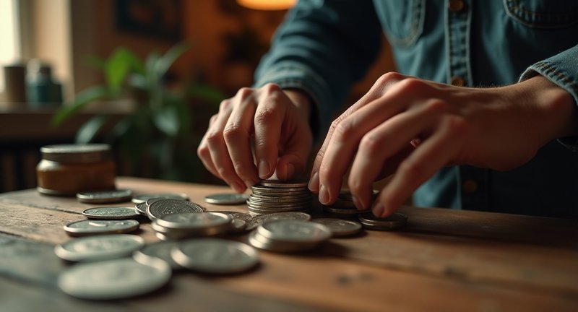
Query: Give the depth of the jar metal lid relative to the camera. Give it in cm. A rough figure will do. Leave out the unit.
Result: 49
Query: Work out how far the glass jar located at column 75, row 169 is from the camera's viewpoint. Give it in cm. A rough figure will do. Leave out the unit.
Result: 49
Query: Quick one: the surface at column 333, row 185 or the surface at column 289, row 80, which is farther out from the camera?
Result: surface at column 289, row 80
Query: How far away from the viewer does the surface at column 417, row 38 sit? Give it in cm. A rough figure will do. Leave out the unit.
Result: 54
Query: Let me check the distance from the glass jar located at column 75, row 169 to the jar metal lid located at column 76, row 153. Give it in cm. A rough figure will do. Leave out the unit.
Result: 1
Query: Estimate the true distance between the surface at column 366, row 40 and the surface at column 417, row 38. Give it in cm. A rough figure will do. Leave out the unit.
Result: 9
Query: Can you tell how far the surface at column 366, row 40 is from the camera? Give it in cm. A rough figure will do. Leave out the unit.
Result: 62
